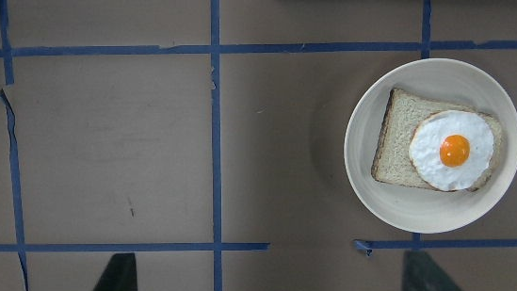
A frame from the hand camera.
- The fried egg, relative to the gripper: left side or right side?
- Right.
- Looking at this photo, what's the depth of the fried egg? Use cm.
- 48.3 cm.
